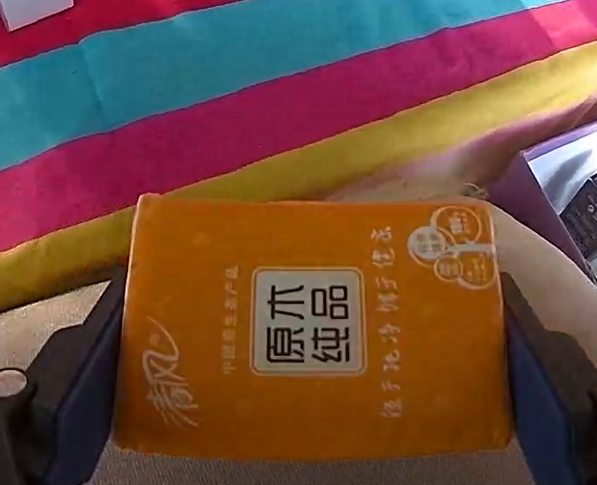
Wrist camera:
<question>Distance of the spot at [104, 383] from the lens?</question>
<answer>3.5 inches</answer>
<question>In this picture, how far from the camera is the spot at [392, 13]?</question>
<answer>11.0 inches</answer>
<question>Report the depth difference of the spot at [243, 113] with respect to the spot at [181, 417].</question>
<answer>5.4 inches</answer>
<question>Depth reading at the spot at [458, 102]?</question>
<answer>9.9 inches</answer>
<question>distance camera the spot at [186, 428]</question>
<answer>3.6 inches</answer>
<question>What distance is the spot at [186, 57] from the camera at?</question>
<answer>9.6 inches</answer>
